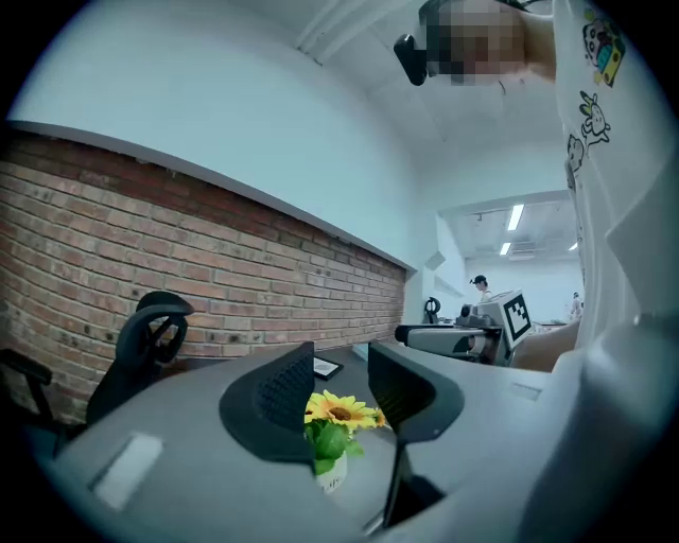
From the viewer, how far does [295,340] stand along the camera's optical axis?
0.74m

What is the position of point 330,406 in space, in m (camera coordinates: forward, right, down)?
(0.188, -0.015, 0.197)

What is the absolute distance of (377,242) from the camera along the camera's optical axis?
1.03 metres

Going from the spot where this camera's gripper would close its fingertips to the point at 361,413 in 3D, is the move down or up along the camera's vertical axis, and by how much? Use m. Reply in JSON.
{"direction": "down", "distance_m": 0.154}

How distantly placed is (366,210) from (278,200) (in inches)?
22.18

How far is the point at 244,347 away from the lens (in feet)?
1.87

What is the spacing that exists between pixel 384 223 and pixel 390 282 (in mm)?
561

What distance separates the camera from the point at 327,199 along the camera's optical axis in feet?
2.42

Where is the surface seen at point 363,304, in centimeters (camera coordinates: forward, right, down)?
(112.4, 15.9, 25.4)

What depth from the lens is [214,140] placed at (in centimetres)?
37.9

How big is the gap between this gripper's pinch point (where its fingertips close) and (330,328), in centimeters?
84.6

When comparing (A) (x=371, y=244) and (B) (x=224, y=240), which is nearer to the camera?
(B) (x=224, y=240)

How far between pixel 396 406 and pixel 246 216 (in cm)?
74.2

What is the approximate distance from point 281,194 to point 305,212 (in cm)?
12.6

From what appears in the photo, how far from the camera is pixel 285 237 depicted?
0.73 metres

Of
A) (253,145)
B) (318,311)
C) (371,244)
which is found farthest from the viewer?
(371,244)

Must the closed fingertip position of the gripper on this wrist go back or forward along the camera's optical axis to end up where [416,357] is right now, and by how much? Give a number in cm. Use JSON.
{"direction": "back", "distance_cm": 2.7}

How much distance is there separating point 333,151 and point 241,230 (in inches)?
25.51

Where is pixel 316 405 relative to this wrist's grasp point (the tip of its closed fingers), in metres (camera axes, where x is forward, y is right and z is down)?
(0.073, -0.042, 0.137)

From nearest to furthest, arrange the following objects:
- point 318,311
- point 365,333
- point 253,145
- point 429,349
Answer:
point 429,349 < point 253,145 < point 318,311 < point 365,333

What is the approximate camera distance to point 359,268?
3.612ft

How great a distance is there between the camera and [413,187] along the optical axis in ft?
5.31

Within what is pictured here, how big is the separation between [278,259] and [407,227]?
3.987ft

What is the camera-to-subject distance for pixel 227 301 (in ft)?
1.78

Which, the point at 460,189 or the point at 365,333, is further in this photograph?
the point at 460,189

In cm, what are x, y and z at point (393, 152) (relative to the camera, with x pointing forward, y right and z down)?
(132.7, 50.8, -115.0)
